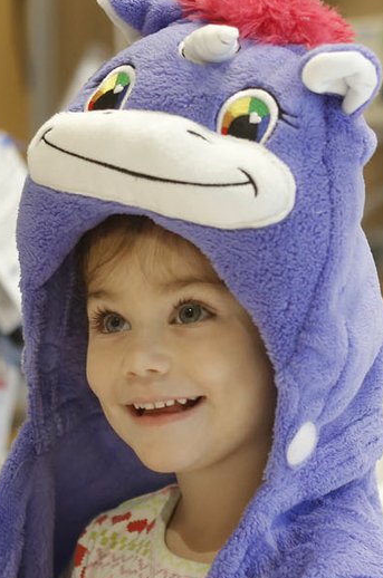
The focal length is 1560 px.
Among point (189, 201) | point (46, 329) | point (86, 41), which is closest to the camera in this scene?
point (189, 201)

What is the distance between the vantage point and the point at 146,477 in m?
1.20

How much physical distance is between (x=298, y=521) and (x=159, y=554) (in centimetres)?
13

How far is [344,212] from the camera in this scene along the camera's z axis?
96 centimetres

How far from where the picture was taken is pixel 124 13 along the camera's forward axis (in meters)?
1.08

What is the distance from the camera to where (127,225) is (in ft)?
3.34

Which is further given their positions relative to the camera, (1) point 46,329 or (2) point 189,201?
(1) point 46,329

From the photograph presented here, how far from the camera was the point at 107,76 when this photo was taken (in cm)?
102

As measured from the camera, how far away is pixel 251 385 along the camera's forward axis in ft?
3.32

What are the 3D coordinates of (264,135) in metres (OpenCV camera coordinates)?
(0.04, -0.09, 0.94)

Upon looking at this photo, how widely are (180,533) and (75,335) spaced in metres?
0.16

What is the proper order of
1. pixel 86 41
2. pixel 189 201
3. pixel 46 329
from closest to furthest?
1. pixel 189 201
2. pixel 46 329
3. pixel 86 41

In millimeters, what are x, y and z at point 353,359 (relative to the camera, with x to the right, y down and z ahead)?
(102, 45, 980)

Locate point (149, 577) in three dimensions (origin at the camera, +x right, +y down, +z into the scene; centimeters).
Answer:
(-3, 20, 108)

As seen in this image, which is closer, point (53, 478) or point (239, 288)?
point (239, 288)

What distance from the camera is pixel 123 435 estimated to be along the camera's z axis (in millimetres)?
1040

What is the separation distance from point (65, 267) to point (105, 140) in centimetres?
17

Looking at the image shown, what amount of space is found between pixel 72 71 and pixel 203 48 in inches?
79.6

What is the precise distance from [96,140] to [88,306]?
147mm

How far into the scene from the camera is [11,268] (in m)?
1.62

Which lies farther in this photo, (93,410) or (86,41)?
(86,41)

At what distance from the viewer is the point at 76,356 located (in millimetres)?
1152

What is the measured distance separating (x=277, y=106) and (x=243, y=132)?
0.09 feet
